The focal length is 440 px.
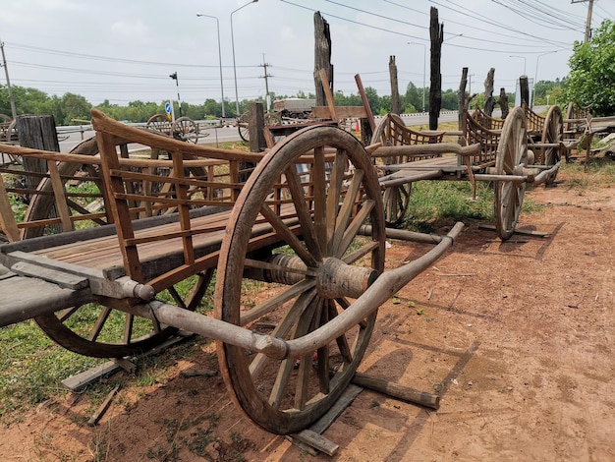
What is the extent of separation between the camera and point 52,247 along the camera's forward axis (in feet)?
8.27

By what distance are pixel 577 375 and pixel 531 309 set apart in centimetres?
113

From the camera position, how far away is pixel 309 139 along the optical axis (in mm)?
2152

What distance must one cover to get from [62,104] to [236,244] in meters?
84.3

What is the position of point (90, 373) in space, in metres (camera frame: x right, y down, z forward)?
(-1.63, 1.07, 3.32)

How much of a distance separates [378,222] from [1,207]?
6.93 ft

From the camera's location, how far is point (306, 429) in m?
2.56

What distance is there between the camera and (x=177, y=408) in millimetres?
2957

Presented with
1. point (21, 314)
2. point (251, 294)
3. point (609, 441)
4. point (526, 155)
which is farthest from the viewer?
point (526, 155)

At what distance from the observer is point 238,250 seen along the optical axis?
1813 mm

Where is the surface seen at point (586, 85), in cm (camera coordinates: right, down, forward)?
(958, -502, 1523)

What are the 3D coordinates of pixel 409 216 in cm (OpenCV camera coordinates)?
(176, -25, 764)

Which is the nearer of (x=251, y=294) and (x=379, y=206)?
(x=379, y=206)

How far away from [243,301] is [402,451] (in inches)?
95.0

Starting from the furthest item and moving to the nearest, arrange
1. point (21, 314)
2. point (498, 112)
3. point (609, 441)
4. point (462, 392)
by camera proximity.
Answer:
point (498, 112), point (462, 392), point (609, 441), point (21, 314)

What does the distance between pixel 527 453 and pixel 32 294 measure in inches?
102

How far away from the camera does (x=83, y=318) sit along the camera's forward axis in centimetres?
418

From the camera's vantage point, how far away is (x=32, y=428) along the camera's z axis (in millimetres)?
2814

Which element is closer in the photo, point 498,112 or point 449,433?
point 449,433

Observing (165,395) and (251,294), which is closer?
(165,395)

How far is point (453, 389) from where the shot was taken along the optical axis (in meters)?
3.04

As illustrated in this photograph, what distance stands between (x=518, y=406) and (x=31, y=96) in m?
87.5

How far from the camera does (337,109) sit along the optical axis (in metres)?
6.68
